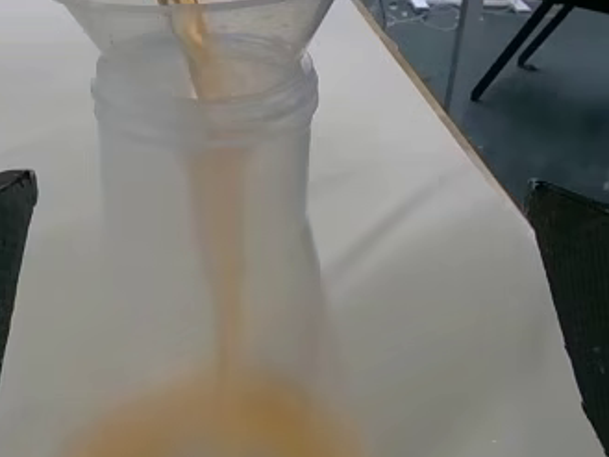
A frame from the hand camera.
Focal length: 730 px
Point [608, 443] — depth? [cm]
About 8.8 centimetres.
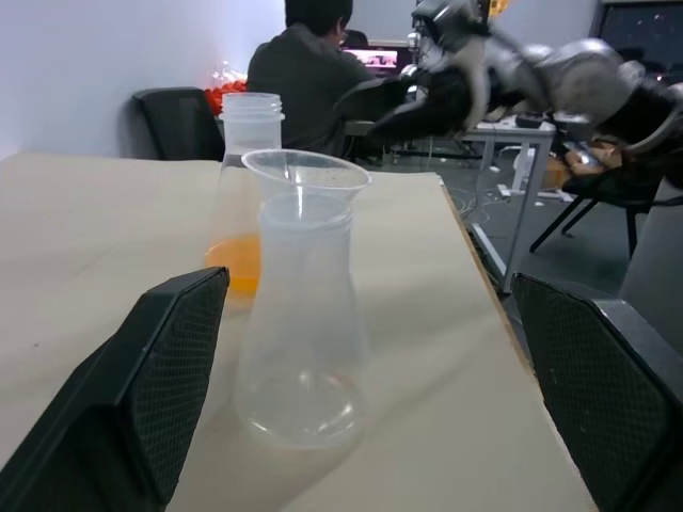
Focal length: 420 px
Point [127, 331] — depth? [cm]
About 6.6 centimetres.
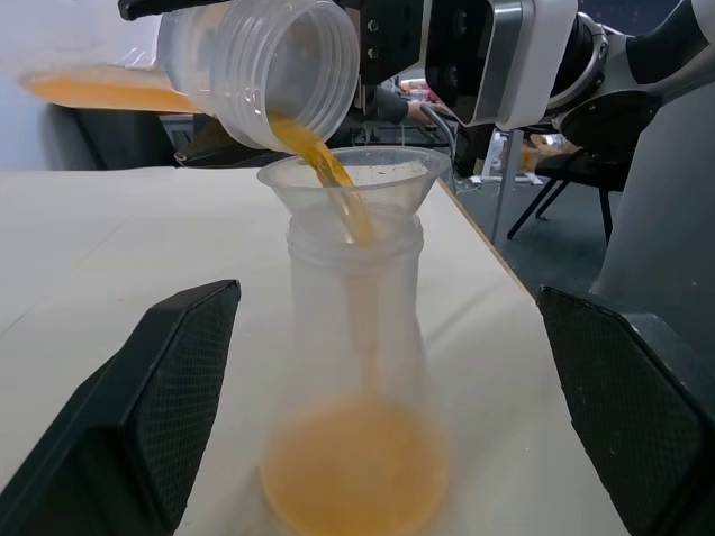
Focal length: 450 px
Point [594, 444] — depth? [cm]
About 7.8 centimetres.
